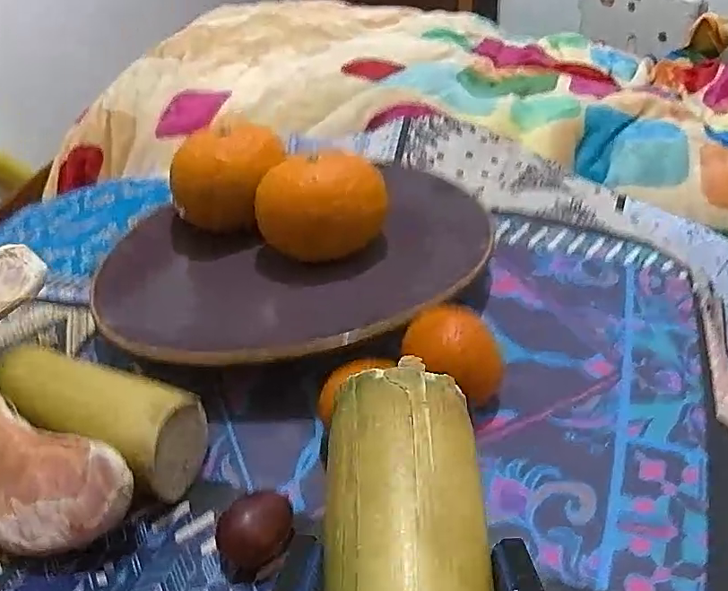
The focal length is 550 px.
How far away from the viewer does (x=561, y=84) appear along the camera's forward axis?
63.6cm

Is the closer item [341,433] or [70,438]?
[341,433]

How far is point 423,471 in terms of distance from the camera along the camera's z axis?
0.107 metres

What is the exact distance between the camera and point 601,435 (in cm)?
17.5

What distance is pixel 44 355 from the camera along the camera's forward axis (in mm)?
195

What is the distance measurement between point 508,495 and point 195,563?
0.100 metres

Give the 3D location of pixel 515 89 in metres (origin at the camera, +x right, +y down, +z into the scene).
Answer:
(0.175, -0.258, 0.628)

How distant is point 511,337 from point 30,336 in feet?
0.797

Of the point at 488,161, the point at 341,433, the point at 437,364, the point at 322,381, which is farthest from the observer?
the point at 488,161

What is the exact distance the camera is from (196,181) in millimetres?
278

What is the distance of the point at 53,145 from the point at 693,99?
62.37 inches

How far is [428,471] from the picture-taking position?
107 millimetres

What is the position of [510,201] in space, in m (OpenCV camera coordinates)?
(0.080, -0.055, 0.302)

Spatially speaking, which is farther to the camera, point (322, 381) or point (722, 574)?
point (322, 381)

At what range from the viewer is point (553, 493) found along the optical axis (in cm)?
15.8

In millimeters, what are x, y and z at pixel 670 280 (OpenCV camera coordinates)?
(149, -14, 245)

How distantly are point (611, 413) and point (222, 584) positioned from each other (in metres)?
0.144

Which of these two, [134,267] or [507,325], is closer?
[507,325]

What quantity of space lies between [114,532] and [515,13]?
6.841 ft

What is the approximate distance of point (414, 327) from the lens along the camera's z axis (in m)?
0.190

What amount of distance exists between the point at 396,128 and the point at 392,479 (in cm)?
41.2

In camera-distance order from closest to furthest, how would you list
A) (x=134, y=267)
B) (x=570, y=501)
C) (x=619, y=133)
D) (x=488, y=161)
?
(x=570, y=501) < (x=134, y=267) < (x=488, y=161) < (x=619, y=133)

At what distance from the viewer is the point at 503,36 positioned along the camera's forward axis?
96.4cm
